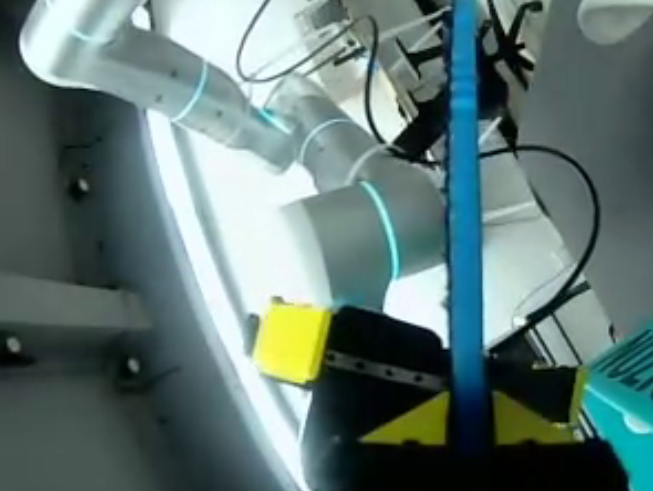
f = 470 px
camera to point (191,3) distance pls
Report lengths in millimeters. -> Depth: 3957 millimeters.
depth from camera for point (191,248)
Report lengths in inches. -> The depth is 135.2 inches.
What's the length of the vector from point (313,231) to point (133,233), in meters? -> Estimated: 3.505 meters.
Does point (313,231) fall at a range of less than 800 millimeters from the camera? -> yes
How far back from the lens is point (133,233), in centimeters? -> 355.7 centimeters.
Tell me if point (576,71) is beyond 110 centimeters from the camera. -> no
